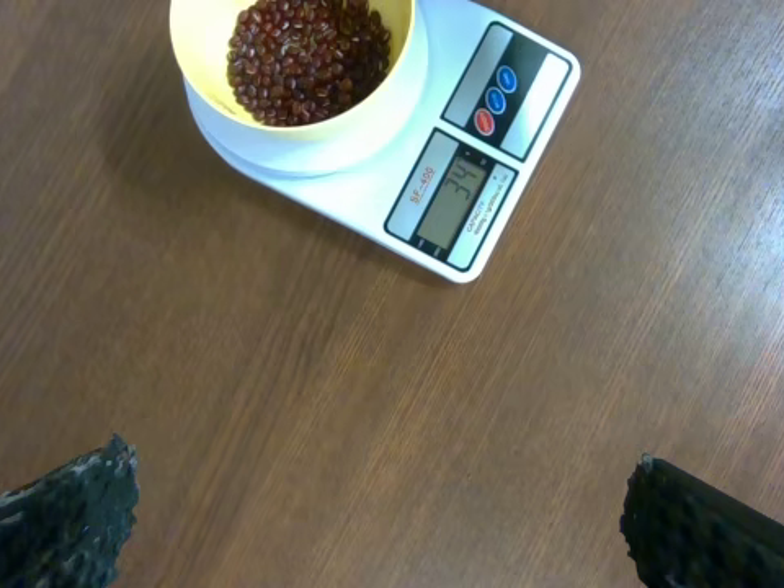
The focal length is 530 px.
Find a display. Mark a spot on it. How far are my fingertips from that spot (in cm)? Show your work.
Where the fingertips would meet: pixel (384, 482), depth ≈ 9.5 cm
Display: pixel (459, 188), depth ≈ 30.7 cm
Ahead = object depth − fingertip depth = 30.7 − 9.5 = 21.2 cm
Right of the fingertips ≈ 4.1 cm
Down from the fingertips ≈ -9.5 cm
Total distance = √(ahead² + right² + down²) = √(21.2² + 4.1² + (-9.5)²) = 23.6 cm
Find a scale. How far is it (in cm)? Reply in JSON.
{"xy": [418, 180], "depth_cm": 30.6}
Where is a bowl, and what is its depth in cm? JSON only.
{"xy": [190, 40], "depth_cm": 26.3}
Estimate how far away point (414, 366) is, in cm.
31.8
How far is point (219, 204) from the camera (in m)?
0.336
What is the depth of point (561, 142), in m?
0.324
